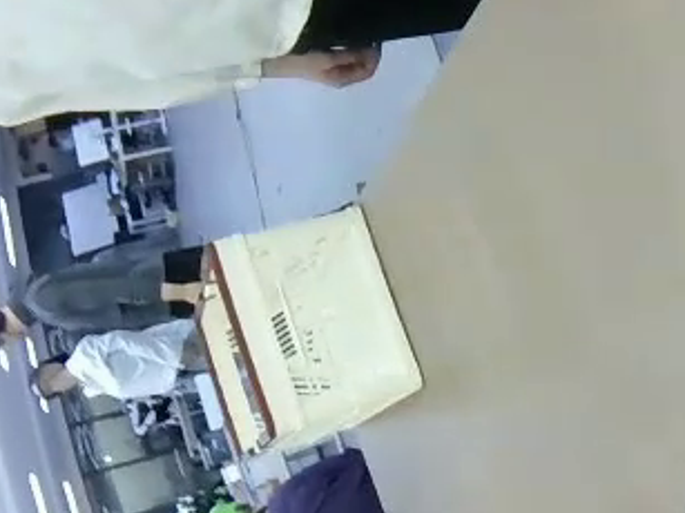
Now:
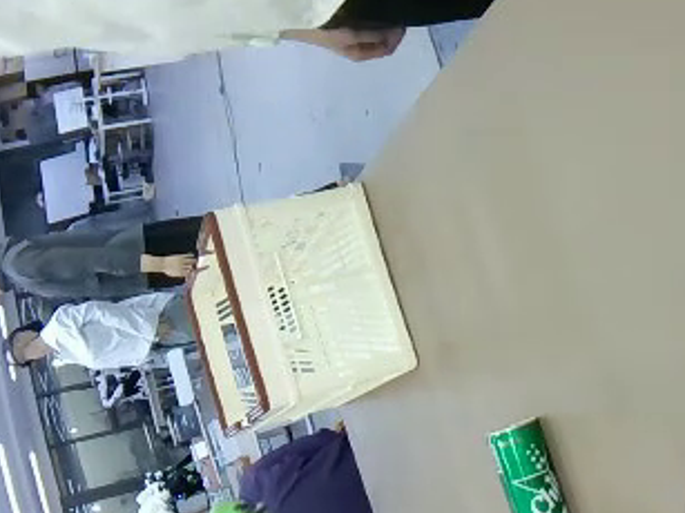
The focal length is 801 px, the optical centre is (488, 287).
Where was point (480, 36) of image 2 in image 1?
[464, 50]
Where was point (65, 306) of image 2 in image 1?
[89, 337]
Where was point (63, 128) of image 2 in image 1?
[83, 160]
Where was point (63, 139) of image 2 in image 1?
[84, 171]
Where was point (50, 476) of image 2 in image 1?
[84, 504]
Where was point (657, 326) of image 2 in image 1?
[646, 337]
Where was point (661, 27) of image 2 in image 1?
[630, 33]
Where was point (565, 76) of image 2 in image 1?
[542, 89]
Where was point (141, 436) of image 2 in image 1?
[174, 461]
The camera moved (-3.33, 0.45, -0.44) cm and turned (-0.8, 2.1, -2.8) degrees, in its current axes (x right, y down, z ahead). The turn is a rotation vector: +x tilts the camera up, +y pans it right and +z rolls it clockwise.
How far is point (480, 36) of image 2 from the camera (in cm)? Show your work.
In image 1: (464, 50)
Lens distortion: too large to triangulate
Estimated depth ≈ 72.0 cm
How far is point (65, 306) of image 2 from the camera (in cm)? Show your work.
In image 1: (89, 337)
Lens distortion: too large to triangulate
Estimated depth ≈ 333.3 cm
